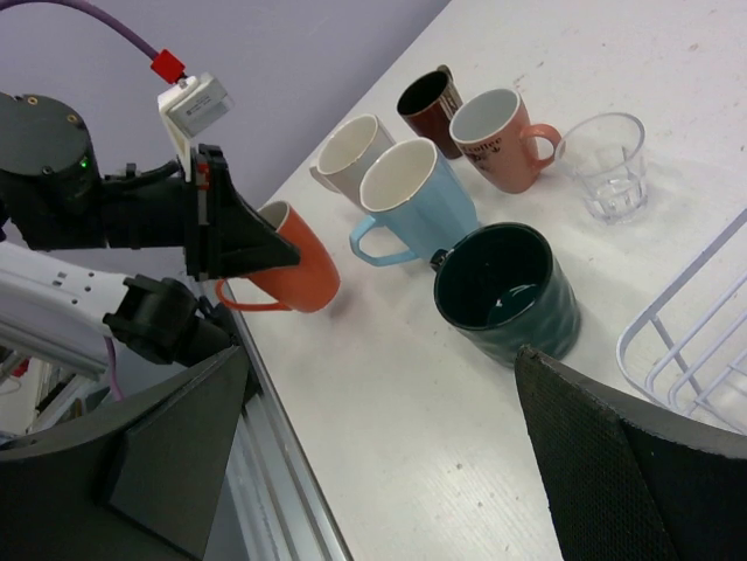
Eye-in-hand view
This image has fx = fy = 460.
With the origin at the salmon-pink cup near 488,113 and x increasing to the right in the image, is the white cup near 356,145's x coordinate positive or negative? negative
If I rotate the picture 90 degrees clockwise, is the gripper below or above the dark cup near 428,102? above
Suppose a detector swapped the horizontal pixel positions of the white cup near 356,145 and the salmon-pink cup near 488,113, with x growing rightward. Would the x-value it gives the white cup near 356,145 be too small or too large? too large
